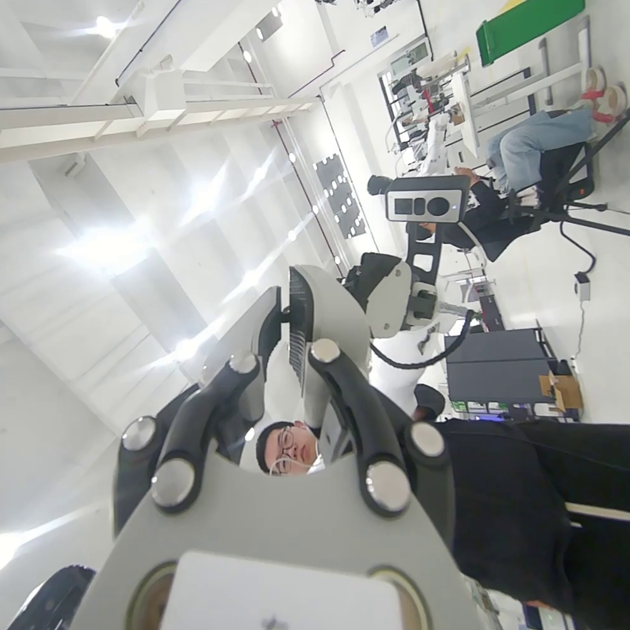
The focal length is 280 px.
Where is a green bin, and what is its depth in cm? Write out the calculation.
Position in the image: (526, 21)
Opposite edges: (523, 2), (542, 35)
Span in pixels = sqrt((542 - 523)^2 + (35 - 2)^2) = 38 px
Real span ≈ 21.4 cm
Distance = focal length * real span / span in pixels = 280 * 21.4 / 38 = 157.7 cm
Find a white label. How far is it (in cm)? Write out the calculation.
Position in the image: (221, 596)
Opposite edges: (170, 594), (398, 594)
Span in pixels = 398 - 170 = 228 px
Real span ≈ 3.6 cm
Distance = focal length * real span / span in pixels = 280 * 3.6 / 228 = 4.4 cm
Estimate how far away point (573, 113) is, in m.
1.562
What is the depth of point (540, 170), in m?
1.645
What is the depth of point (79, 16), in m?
4.058
